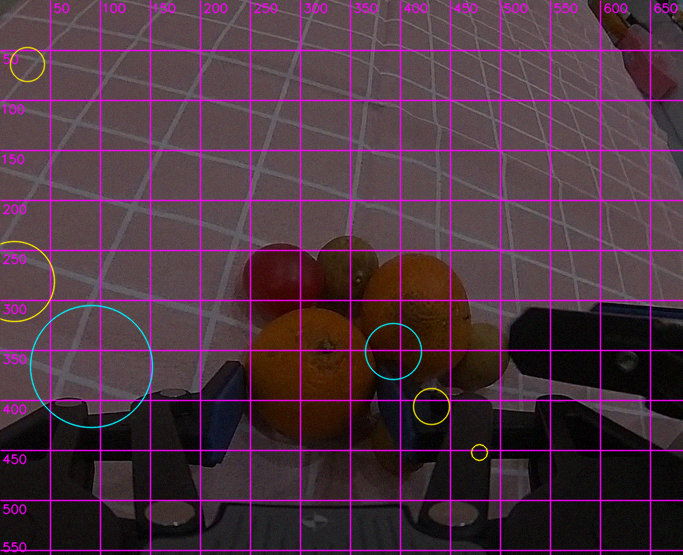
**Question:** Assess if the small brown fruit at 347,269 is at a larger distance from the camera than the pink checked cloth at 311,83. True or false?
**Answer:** false

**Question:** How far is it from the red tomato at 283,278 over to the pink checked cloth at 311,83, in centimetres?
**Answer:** Around 14.8 cm.

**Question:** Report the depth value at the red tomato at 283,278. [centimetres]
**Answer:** That's 17.1 cm.

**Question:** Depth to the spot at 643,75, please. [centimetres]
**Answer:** Looks like 159.5 cm.

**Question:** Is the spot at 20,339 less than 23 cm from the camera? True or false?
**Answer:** true

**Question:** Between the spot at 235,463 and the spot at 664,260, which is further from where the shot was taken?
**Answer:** The spot at 664,260, by depth.

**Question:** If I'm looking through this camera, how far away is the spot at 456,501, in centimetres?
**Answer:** I'd say 6.5 cm.

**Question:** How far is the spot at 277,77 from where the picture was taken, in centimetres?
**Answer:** About 26.0 cm.

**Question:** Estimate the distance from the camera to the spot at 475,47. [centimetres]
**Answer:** Its depth is about 36.5 cm.

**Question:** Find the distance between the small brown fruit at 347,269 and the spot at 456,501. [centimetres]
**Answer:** approx 12.7 cm

